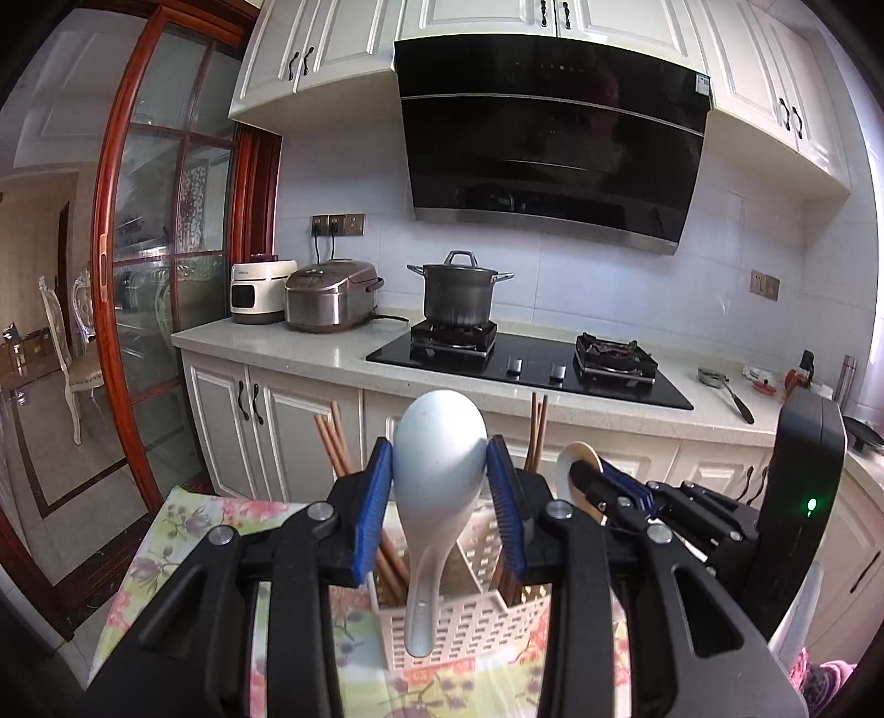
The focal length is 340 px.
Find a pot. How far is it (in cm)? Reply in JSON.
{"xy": [456, 290], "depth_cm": 86.5}
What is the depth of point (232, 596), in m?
0.05
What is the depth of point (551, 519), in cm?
7.6
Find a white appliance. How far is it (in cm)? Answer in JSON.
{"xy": [256, 283], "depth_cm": 102.6}
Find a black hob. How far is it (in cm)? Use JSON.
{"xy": [541, 355], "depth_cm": 93.2}
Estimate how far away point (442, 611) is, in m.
0.19
